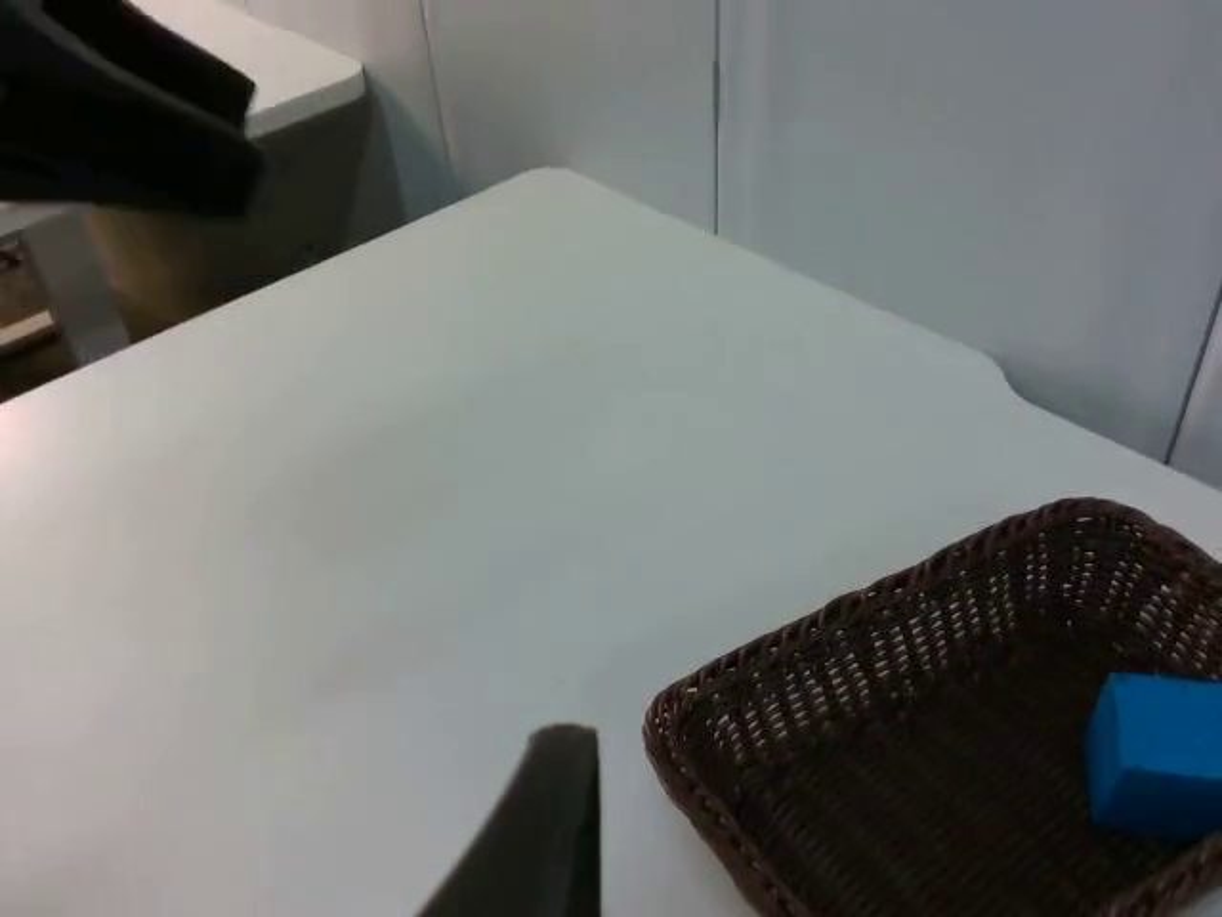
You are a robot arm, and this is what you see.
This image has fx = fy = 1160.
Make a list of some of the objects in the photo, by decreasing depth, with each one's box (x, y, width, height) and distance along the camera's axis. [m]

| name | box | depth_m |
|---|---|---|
| brown wicker basket | [645, 499, 577, 416] | 0.566 |
| blue box | [1086, 674, 136, 167] | 0.495 |

